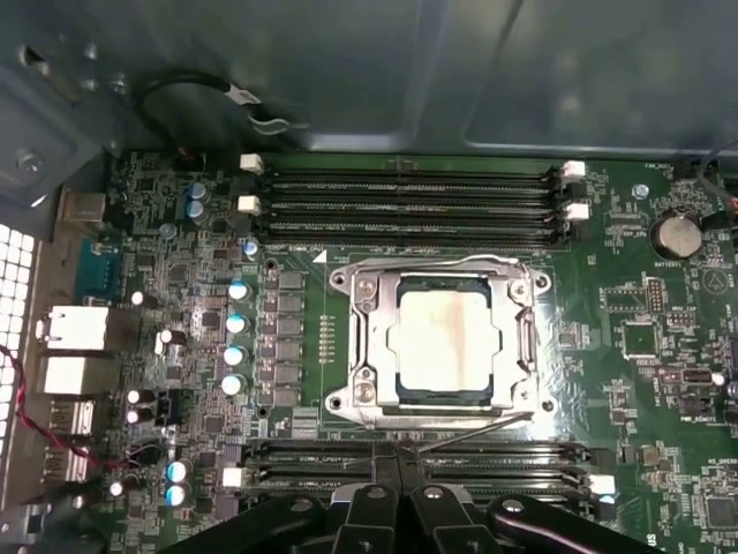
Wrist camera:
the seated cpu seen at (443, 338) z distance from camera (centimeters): 19.9
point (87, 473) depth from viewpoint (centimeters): 18.1
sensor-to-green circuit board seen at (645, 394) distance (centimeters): 20.4
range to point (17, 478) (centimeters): 16.6
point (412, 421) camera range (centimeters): 19.9
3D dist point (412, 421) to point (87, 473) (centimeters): 13.4
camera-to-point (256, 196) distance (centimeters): 20.6
